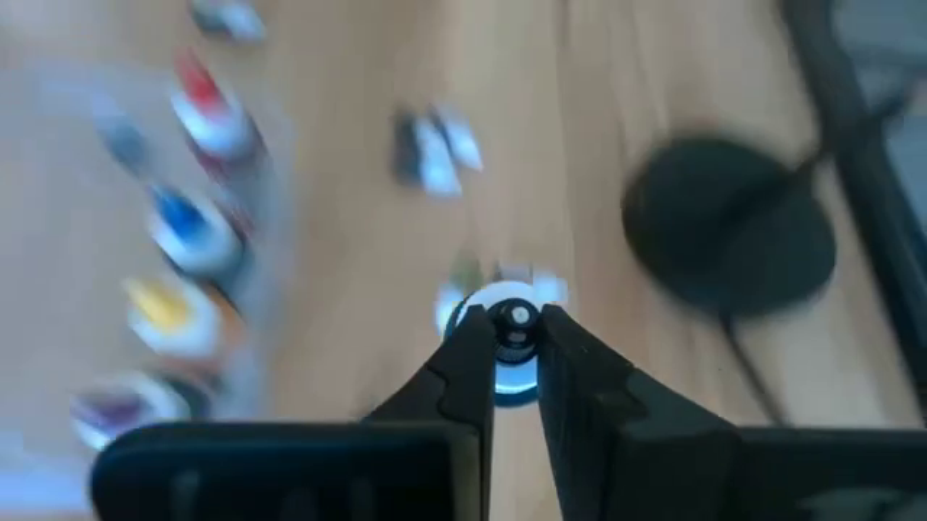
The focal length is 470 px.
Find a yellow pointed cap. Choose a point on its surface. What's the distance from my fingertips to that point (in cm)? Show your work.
Where the fingertips would meet: pixel (507, 342), depth ≈ 10.9 cm
Yellow pointed cap: pixel (160, 301), depth ≈ 16.8 cm
Forward = object depth - fingertip depth = 16.8 - 10.9 = 5.9 cm
Right of the fingertips ≈ -11.9 cm
Down from the fingertips ≈ -0.4 cm
Straight-line distance = sqrt(forward^2 + right^2 + down^2) = sqrt(5.9^2 + (-11.9)^2 + (-0.4)^2) = 13.3 cm
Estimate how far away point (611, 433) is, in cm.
5.8
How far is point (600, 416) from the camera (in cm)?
6.2
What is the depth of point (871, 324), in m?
0.347
